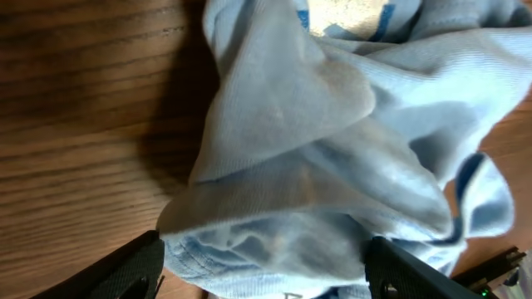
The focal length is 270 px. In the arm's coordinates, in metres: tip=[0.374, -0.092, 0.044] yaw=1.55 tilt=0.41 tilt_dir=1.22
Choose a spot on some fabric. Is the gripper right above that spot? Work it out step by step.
Fabric: at (350, 120)
Going straight down, the gripper lands at: (262, 241)
Gap right in the picture ≈ 0.028 m
Gap up in the picture ≈ 0.044 m
Picture right, in the arm's axes = (cos(yaw), sin(yaw)) = (cos(1.55), sin(1.55)) = (0.021, 1.000)
Picture up, in the arm's axes = (-sin(yaw), cos(yaw)) = (-1.000, 0.021)
Move = gap right × picture right + gap up × picture up = 0.028 × (0.021, 1.000) + 0.044 × (-1.000, 0.021) = (-0.043, 0.029) m
Goal = tip + move = (0.374, -0.092) + (-0.043, 0.029) = (0.331, -0.063) m
Distance to move = √((-0.043)² + 0.029²) = 0.052 m
Lined up (within 0.02 m)? 0.052 ≥ 0.02, so no
